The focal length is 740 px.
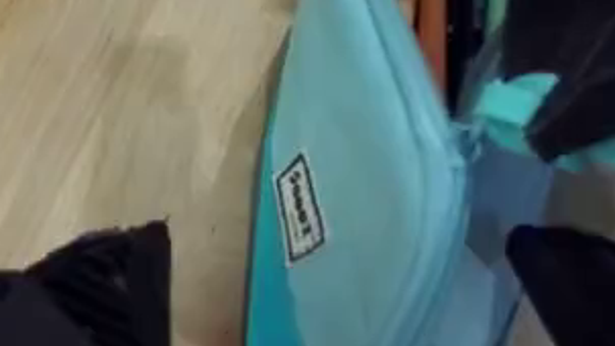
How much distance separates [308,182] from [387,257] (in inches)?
1.69

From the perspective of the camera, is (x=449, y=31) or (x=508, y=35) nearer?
(x=508, y=35)

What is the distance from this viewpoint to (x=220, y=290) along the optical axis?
262 mm

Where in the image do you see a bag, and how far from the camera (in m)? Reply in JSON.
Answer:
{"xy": [373, 200], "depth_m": 0.211}

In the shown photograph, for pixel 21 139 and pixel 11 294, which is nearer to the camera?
pixel 11 294

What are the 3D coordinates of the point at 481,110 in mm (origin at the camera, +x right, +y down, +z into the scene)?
(38, -14, 175)

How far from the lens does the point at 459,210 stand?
7.74 inches

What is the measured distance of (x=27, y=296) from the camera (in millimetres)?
149

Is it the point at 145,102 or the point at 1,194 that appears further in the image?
the point at 145,102

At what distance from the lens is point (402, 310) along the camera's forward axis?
0.667 feet

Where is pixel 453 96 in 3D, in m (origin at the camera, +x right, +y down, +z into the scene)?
(0.052, -0.028, 0.287)

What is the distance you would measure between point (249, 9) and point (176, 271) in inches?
5.25

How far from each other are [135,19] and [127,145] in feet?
0.22

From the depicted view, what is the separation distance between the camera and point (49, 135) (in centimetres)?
28.2

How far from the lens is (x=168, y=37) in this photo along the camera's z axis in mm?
319

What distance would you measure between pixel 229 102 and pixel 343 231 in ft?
0.35

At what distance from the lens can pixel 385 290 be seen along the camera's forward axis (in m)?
0.21

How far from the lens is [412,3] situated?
0.31 meters
